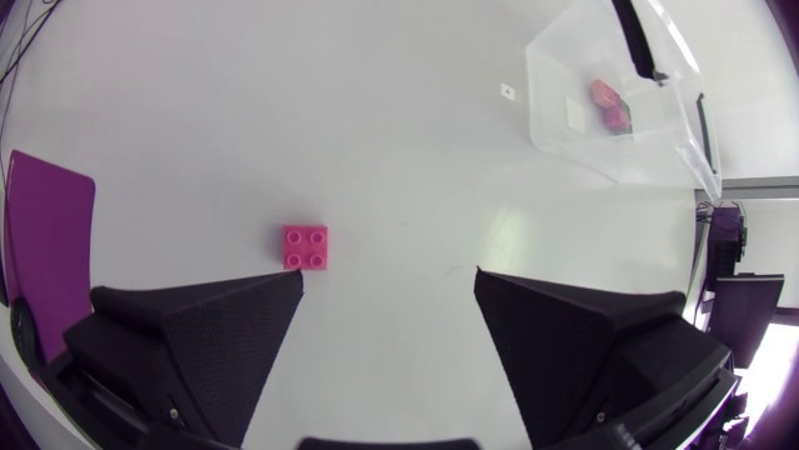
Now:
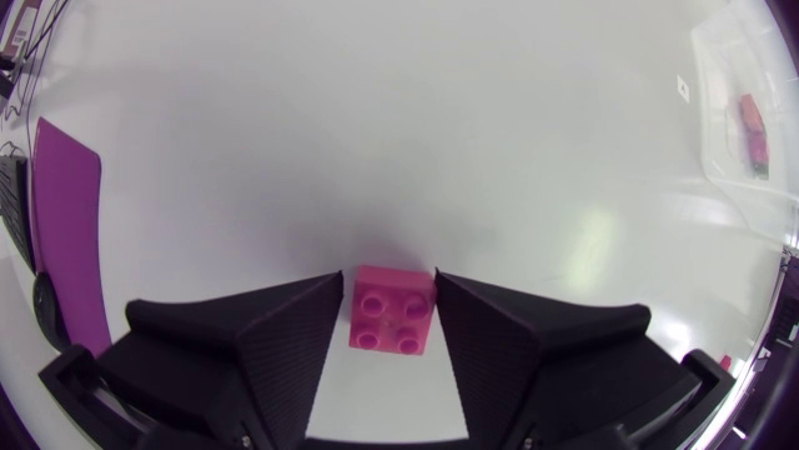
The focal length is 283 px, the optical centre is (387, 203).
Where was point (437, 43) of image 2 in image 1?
[318, 97]
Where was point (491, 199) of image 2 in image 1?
[354, 180]
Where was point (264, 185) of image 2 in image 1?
[226, 186]
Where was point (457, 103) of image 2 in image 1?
[330, 130]
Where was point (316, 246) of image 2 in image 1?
[259, 218]
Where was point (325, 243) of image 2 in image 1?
[264, 215]
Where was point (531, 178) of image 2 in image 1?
[376, 165]
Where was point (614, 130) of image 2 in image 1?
[435, 130]
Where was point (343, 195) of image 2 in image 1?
[272, 187]
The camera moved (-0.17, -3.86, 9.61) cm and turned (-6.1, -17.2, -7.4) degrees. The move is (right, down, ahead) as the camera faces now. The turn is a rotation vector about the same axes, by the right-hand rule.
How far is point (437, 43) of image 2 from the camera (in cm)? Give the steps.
Match in image 1: (318, 97)
Lens distortion: too large to triangulate
Depth by eye ≈ 11.0 cm
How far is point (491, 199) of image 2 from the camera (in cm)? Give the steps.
Match in image 1: (354, 180)
Lens distortion: small
Without the rotation = (354, 180) rotated by (6.1, 17.2, 7.4) degrees = (445, 150)
Shift in y = 150 - 199 = -49 px
Pixels from centre = 150 - 203 = -53 px
Depth = (focal length × move down - pixels from centre × move ahead) / shift = (283 × (-3.86) - (-53) × 9.61) / (-49) = (-1092.38 - (-509.33)) / (-49) = -583.05 / (-49) = 11.9 cm
